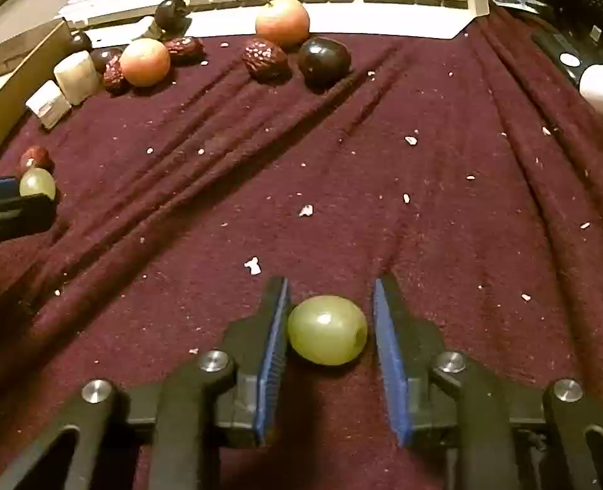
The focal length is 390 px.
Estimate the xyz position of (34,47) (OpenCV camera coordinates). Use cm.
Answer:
(-28.5, -19.2, 29.8)

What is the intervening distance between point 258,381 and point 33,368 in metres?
0.126

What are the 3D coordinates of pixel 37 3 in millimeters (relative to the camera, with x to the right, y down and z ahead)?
(-826, -683, 808)

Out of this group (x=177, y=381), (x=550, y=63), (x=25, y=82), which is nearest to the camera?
(x=177, y=381)

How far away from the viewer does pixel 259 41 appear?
20.4 centimetres

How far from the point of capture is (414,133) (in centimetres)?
16.7

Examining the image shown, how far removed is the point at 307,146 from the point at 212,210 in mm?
51

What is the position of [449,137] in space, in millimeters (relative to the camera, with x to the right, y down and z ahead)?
(66, -47, 162)

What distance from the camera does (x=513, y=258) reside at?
0.126 m

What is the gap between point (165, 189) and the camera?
17.5 centimetres

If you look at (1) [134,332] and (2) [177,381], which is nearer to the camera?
(2) [177,381]

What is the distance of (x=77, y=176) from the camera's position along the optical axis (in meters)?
0.197

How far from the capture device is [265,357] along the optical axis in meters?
0.086

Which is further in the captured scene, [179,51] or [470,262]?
[179,51]

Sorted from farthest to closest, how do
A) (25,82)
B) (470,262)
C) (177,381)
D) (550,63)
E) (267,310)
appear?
(25,82), (550,63), (470,262), (267,310), (177,381)

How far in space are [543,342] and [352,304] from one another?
0.214 ft

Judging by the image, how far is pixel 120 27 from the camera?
297mm

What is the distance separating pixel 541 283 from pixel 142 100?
0.240 meters

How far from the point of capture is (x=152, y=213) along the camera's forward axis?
170 mm

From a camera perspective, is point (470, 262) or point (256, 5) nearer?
point (470, 262)

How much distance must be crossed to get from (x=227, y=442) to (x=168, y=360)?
69mm

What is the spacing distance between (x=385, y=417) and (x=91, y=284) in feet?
0.421

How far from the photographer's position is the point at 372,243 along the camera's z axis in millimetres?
141
